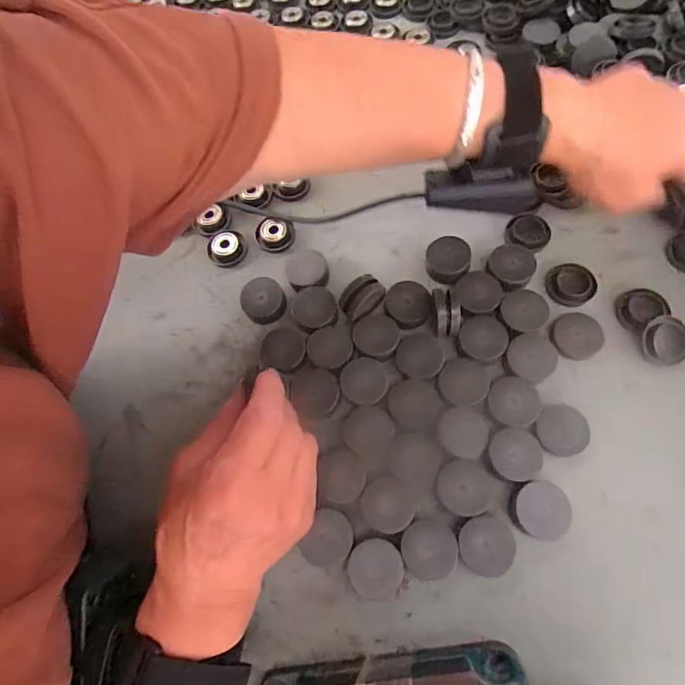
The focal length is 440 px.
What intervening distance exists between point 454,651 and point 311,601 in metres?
0.087

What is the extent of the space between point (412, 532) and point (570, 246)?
9.36 inches

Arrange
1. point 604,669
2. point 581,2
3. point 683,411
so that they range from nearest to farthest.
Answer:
1. point 604,669
2. point 683,411
3. point 581,2

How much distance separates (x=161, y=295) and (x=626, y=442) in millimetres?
358

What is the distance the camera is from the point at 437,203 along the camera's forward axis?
0.307 m

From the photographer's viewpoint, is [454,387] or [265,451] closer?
[265,451]

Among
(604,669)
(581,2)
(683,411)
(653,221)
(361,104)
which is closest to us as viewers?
(361,104)

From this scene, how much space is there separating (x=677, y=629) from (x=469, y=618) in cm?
11.7

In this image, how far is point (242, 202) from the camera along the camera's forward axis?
1.247ft

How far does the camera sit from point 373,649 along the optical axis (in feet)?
0.848

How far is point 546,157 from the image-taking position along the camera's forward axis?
0.259 meters

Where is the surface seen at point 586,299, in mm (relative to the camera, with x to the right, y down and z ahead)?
(175, -31, 316)

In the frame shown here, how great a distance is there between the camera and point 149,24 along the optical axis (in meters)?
0.182

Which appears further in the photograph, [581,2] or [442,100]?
[581,2]

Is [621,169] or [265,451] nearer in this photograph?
[265,451]

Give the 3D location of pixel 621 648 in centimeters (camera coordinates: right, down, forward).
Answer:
(15.9, 17.4, 25.1)

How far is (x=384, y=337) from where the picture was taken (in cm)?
31.5

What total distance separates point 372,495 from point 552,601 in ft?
0.397

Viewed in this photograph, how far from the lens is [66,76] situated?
0.519 ft

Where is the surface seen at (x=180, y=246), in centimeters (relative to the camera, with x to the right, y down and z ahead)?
(-13.7, -8.2, 37.4)

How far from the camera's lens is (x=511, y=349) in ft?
0.993

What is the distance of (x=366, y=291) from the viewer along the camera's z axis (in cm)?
31.3

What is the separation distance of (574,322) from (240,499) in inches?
9.77
